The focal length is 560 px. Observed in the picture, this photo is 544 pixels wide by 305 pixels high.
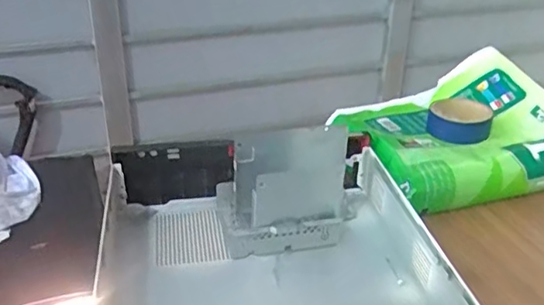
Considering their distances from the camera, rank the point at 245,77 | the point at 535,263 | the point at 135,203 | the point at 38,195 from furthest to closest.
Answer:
the point at 245,77
the point at 38,195
the point at 135,203
the point at 535,263

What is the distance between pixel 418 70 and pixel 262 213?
3.776 ft

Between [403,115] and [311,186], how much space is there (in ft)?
0.974

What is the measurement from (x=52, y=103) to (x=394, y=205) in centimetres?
81.0

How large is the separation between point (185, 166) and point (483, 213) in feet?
1.241

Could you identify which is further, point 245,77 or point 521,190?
point 245,77

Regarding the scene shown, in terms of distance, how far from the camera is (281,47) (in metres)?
1.471

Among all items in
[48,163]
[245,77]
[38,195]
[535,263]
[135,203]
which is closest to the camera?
[535,263]

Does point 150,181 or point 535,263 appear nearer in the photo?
point 535,263

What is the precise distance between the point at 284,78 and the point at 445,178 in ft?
2.824

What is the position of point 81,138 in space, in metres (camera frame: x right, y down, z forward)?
(-0.438, -0.033, 1.293)

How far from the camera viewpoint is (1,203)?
996 millimetres

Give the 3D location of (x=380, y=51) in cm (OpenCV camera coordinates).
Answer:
(30.1, -28.1, 156.2)

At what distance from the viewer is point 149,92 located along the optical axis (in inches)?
52.53

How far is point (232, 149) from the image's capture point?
682 mm

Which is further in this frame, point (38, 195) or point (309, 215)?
point (38, 195)

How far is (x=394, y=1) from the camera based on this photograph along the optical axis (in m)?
1.535

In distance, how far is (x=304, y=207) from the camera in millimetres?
626

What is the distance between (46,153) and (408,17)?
3.310ft

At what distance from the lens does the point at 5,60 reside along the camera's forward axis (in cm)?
105.2

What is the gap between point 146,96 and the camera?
4.386 ft

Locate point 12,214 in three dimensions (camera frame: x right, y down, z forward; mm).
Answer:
(-469, 113, 1013)

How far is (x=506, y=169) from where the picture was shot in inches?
28.05
